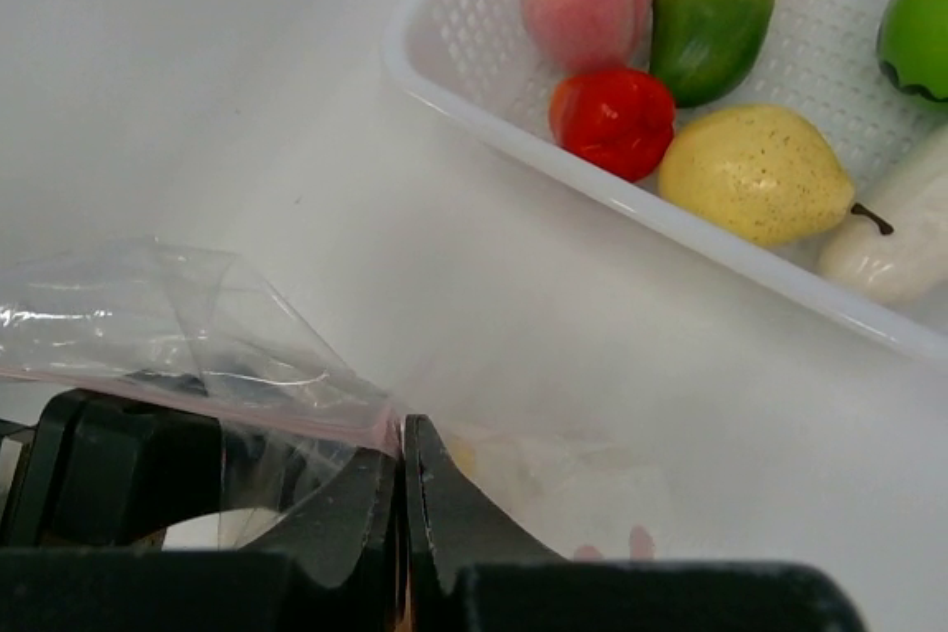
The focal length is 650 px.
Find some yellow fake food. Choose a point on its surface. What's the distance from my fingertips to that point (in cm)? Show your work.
Where the fingertips would meet: at (405, 428), depth ≈ 14.9 cm
Yellow fake food: at (749, 169), depth ≈ 30.3 cm
Ahead = object depth - fingertip depth = 30.3 - 14.9 = 15.4 cm
Right of the fingertips ≈ 15.8 cm
Down from the fingertips ≈ -10.1 cm
Straight-line distance = √(ahead² + right² + down²) = √(15.4² + 15.8² + (-10.1)²) = 24.3 cm
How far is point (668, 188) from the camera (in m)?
0.332
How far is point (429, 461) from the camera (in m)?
0.113
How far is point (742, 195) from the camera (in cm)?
30.6
